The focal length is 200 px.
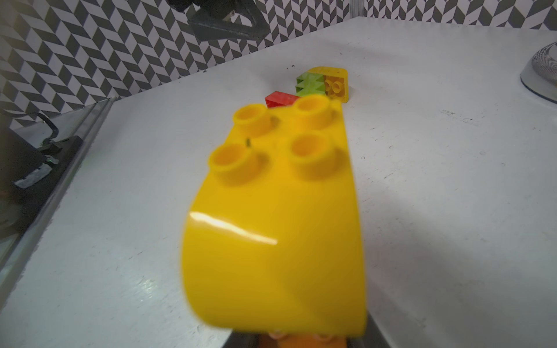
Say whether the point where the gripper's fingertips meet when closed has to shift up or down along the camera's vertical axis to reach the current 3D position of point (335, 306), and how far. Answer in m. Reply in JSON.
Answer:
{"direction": "up", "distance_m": 0.027}

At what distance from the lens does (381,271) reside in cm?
11.2

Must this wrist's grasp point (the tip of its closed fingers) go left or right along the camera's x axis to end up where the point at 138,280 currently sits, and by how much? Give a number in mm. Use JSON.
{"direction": "left", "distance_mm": 109}

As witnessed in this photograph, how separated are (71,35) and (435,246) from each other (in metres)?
0.69

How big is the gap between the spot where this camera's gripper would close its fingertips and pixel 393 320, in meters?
0.05

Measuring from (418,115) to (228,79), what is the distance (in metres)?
0.34

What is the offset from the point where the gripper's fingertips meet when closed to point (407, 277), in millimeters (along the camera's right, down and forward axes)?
(61, 0, 14)

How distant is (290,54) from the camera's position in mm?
435

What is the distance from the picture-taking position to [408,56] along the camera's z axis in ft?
1.04

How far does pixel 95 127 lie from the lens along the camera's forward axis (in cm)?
34.3

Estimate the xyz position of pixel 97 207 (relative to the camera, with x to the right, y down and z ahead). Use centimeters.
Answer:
(-19.1, 2.6, 19.5)

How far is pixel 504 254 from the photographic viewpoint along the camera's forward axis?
10.9 centimetres

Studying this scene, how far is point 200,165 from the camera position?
21.3cm

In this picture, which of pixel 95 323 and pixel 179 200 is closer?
pixel 95 323

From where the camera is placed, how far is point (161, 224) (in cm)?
16.6

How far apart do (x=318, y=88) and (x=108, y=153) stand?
0.29 metres

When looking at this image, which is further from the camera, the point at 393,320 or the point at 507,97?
the point at 507,97

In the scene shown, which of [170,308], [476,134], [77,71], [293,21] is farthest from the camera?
[293,21]

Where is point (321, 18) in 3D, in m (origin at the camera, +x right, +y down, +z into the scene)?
(0.103, -0.458, 0.593)

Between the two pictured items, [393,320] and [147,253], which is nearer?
[393,320]

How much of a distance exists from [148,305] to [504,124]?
0.31 m

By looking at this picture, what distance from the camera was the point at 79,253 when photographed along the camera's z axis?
16.1cm

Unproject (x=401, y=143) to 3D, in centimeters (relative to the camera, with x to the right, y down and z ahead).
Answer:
(10.6, -3.2, 18.2)

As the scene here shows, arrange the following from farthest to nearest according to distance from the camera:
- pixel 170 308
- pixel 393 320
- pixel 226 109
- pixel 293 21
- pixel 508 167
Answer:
pixel 293 21
pixel 226 109
pixel 508 167
pixel 170 308
pixel 393 320

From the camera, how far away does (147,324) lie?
116 millimetres

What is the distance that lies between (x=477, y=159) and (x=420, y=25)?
44.5 cm
